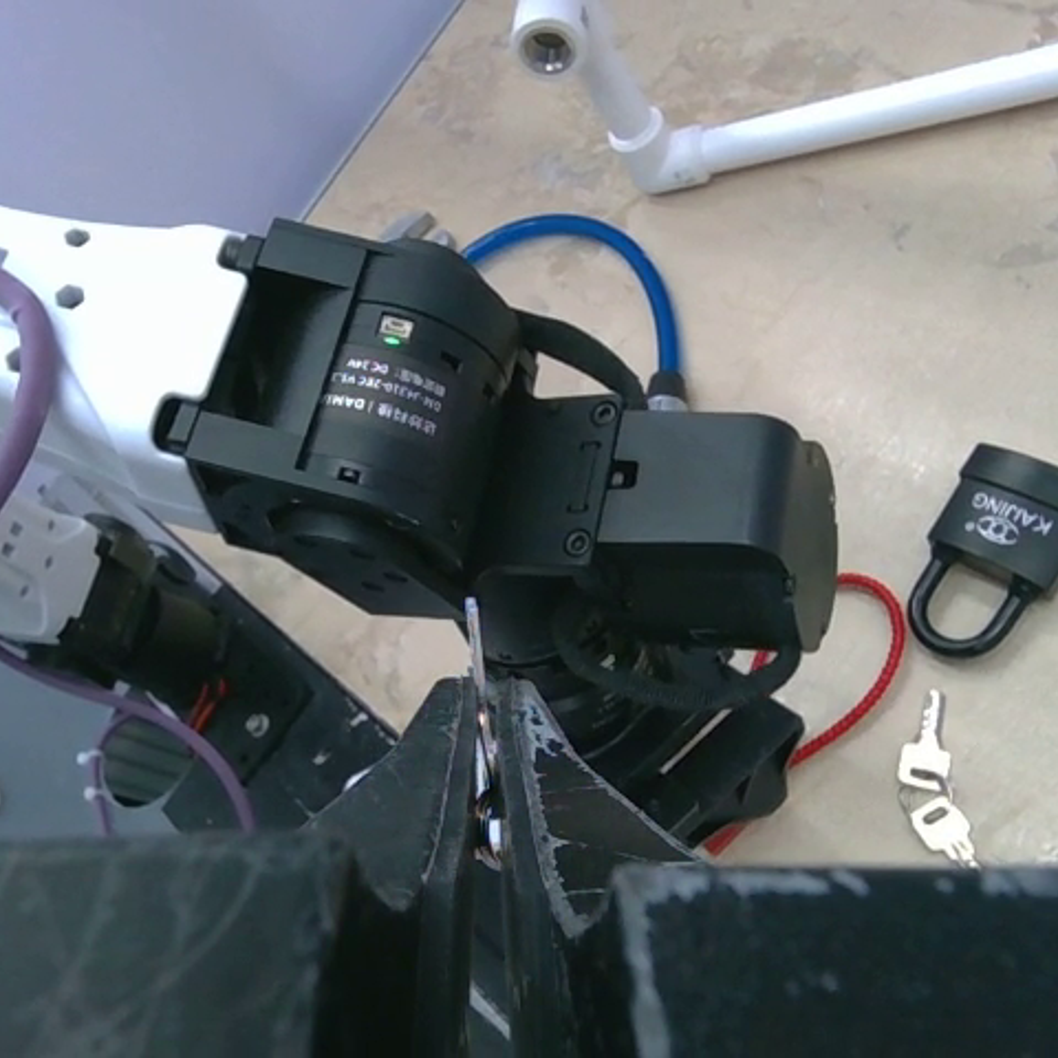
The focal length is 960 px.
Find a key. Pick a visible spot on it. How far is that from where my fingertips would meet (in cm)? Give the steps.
Where the fingertips would meet: pixel (490, 712), depth ≈ 14.8 cm
Key: pixel (922, 754), depth ≈ 38.8 cm
Ahead = object depth - fingertip depth = 38.8 - 14.8 = 24.0 cm
Right of the fingertips ≈ 17.3 cm
Down from the fingertips ≈ 6.0 cm
Distance = √(ahead² + right² + down²) = √(24.0² + 17.3² + 6.0²) = 30.2 cm
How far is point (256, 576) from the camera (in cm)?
64.3
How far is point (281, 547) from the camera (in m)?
0.221
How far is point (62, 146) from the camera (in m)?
0.712
